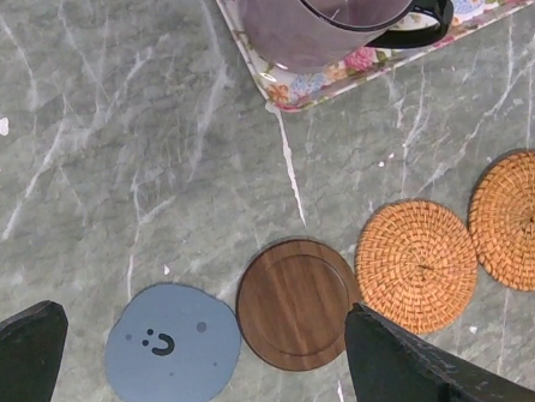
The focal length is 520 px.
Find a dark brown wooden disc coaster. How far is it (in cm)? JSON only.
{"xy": [296, 298], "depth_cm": 35.5}
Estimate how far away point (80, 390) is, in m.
0.327
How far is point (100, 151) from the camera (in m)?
0.331
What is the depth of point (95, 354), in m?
0.329
